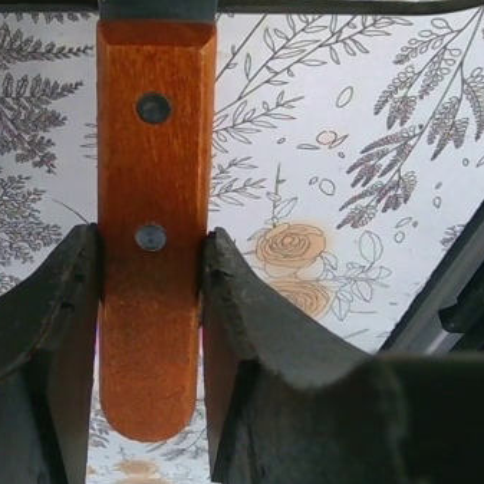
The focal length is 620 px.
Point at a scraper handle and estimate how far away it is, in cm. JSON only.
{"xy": [152, 55], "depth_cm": 11.2}
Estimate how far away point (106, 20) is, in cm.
11.4
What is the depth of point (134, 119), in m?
0.118
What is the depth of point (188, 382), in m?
0.149
